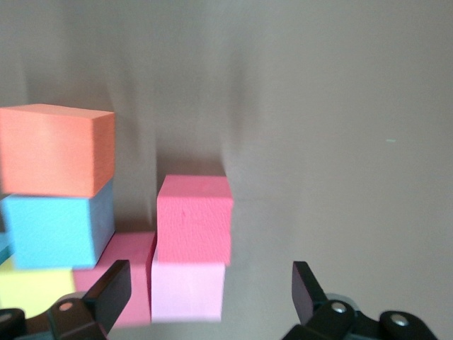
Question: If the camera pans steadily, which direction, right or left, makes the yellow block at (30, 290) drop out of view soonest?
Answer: right

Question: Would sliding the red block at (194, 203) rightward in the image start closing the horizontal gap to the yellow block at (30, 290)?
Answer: no

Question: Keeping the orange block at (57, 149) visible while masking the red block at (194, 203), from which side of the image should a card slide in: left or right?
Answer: right

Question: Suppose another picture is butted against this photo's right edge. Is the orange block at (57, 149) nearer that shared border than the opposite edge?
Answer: no

